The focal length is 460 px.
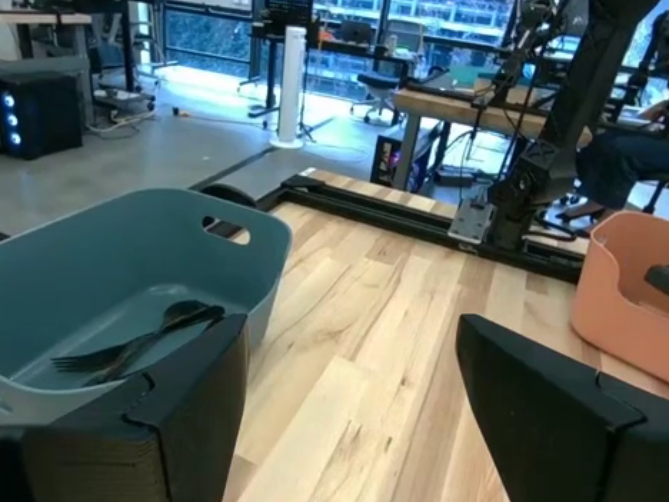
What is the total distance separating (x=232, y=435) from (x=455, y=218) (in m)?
0.722

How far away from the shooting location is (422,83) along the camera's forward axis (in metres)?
2.151

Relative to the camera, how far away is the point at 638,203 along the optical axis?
112.76 inches

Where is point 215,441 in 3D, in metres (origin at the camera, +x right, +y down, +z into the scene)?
(-0.021, 0.033, 0.079)

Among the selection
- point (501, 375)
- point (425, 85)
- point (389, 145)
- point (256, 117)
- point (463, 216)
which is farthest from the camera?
point (256, 117)

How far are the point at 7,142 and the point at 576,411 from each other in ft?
11.380

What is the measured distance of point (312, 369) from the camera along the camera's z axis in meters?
0.445

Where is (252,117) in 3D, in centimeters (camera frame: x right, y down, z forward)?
(-75.7, -121.6, 420.7)

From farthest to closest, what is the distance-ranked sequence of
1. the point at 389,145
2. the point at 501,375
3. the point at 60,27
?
the point at 60,27
the point at 389,145
the point at 501,375

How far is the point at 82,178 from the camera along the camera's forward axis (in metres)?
2.663

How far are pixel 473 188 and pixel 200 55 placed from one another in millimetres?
3629

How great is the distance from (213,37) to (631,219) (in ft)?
16.894

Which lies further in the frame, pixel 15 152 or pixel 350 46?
pixel 350 46

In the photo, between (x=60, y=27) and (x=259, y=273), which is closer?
(x=259, y=273)

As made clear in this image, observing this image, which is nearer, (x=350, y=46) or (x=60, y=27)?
(x=60, y=27)

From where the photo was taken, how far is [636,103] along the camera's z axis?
2.310 meters

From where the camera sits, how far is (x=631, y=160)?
6.858ft

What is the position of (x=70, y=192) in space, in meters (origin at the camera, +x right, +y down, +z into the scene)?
(-1.456, -0.324, 2.473)

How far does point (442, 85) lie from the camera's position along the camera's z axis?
84.94 inches

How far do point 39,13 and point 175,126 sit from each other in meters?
1.225

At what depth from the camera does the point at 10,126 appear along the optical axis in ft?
8.881

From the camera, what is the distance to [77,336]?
0.425m

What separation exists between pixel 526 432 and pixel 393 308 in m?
0.479
